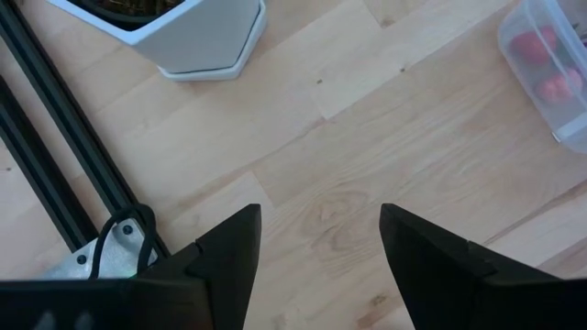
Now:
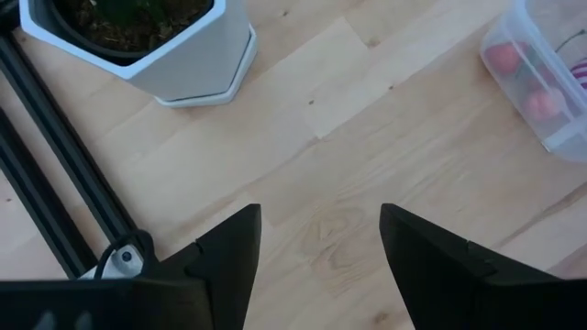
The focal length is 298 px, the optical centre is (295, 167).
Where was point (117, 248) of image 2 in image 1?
[118, 221]
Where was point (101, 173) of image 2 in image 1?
[102, 145]
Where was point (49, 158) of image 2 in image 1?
[50, 127]
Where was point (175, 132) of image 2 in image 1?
[179, 106]
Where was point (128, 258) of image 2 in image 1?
[129, 232]
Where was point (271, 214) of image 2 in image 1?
[274, 194]
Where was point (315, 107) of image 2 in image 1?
[323, 87]
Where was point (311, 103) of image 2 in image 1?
[319, 82]
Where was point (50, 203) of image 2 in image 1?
[51, 172]
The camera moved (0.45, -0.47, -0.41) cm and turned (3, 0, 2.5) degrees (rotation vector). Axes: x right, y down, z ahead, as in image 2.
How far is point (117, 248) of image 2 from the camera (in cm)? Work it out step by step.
Same point in image 1: (118, 221)
Lens distortion: small
With the camera's turn undone = (118, 221) rotated by (-3, 0, -2.5) degrees = (119, 245)
Disparity in y = 245 - 248 = -3 px, too small to triangulate
Depth ≈ 28.9 cm
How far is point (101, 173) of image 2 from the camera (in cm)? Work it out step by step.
Same point in image 1: (102, 145)
Lens distortion: small
With the camera's turn undone = (102, 145) rotated by (-3, 0, -2.5) degrees = (102, 169)
Disparity in y = 169 - 173 = -4 px, too small to triangulate
Depth ≈ 31.6 cm
